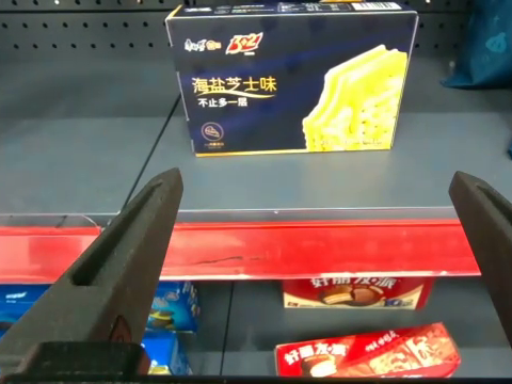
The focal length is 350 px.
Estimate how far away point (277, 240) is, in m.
0.231
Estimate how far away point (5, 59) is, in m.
0.440
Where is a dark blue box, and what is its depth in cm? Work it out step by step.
Pixel: (290, 79)
Endpoints: (178, 81), (406, 73)
Size in the image = sqrt((406 - 178)^2 + (81 - 73)^2) = 228 px
Real size: about 15.7 cm
Depth = focal length * real size / size in the image = 350 * 15.7 / 228 = 24.1 cm
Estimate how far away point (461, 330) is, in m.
0.583
